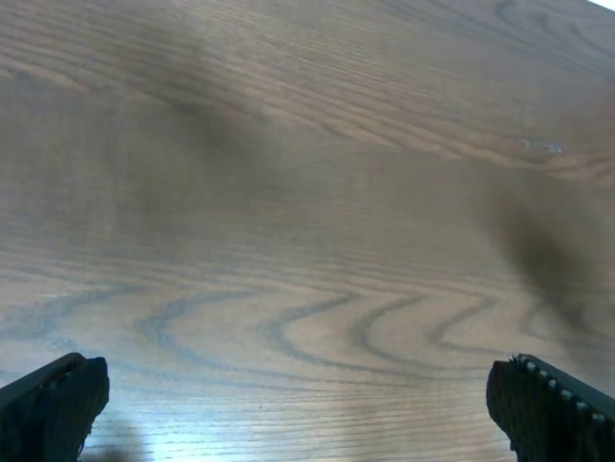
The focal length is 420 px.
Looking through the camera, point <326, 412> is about 41 cm away.
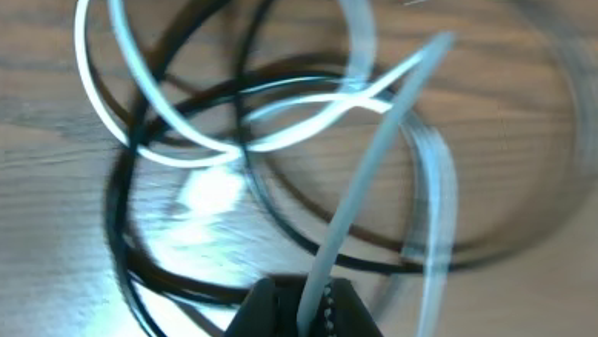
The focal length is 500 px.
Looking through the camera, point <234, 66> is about 17 cm away.
